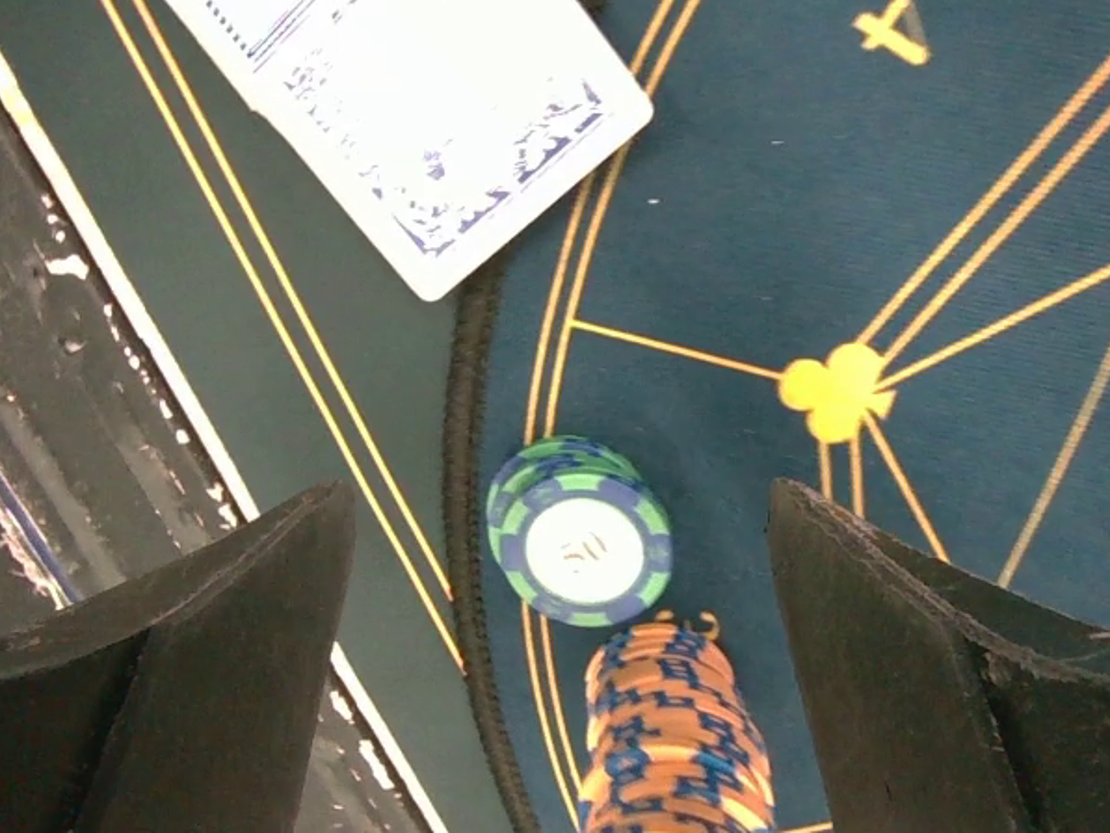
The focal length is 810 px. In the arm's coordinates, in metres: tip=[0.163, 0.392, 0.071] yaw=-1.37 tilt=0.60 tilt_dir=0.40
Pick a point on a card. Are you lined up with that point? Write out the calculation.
Card: pixel (415, 52)
Going straight down, the gripper lands at: (576, 480)
Gap right in the picture ~ -0.033 m
Gap up in the picture ~ 0.090 m
Picture right, in the arm's axes = (cos(yaw), sin(yaw)) = (cos(-1.37), sin(-1.37)) = (0.199, -0.980)
Picture up, in the arm's axes = (-sin(yaw), cos(yaw)) = (0.980, 0.199)
Move = gap right * picture right + gap up * picture up = -0.033 * (0.199, -0.980) + 0.090 * (0.980, 0.199) = (0.082, 0.050) m
Goal = tip + move = (0.163, 0.392) + (0.082, 0.050) = (0.245, 0.442) m
Distance to move = sqrt(0.082**2 + 0.050**2) = 0.096 m
Lined up (within 0.02 m)? 0.096 >= 0.02, so no
